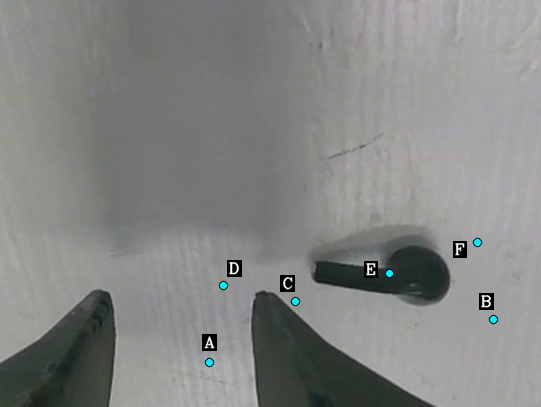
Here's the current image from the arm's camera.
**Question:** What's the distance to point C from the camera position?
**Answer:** 17 cm

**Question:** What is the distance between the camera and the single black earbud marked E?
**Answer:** 16 cm

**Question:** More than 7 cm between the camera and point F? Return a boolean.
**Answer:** true

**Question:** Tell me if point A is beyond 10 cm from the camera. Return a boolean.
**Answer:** true

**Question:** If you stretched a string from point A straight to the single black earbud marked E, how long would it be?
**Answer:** 6 cm

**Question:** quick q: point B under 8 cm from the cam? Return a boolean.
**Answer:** false

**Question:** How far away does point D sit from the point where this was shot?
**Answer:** 17 cm

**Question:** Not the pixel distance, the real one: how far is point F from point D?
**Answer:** 7 cm

